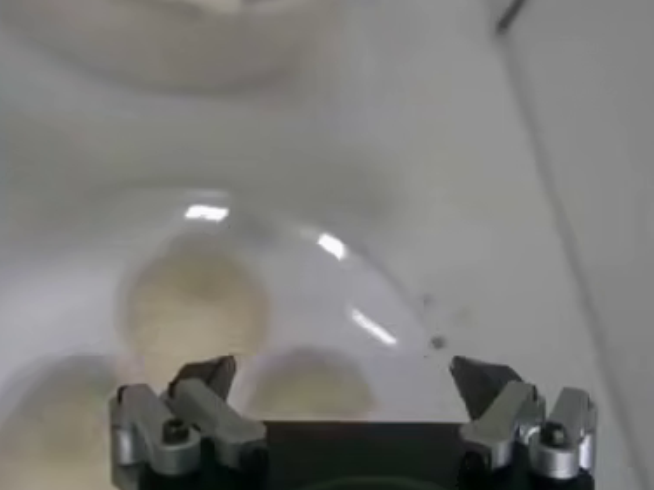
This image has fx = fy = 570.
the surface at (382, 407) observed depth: 35.4 centimeters
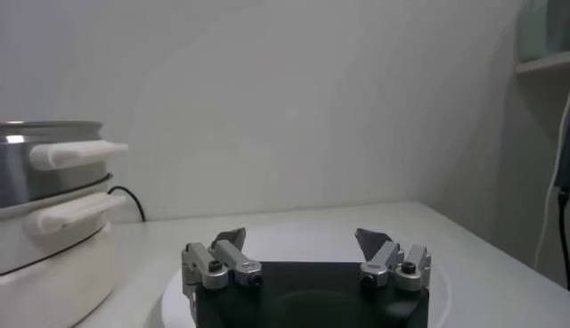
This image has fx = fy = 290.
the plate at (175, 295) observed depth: 31.4 centimeters
